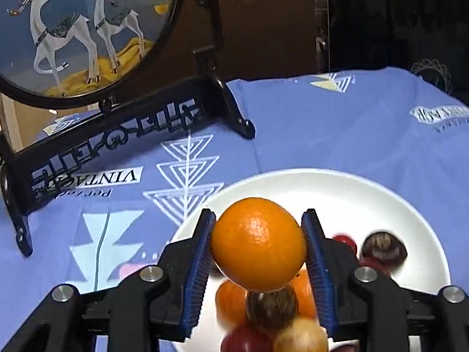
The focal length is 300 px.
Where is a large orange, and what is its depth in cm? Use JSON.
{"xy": [260, 249], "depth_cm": 9.4}
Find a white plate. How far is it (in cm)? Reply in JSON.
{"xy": [352, 205], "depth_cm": 31.3}
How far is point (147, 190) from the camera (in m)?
0.375
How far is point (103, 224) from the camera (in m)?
0.322
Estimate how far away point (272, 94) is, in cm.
58.0
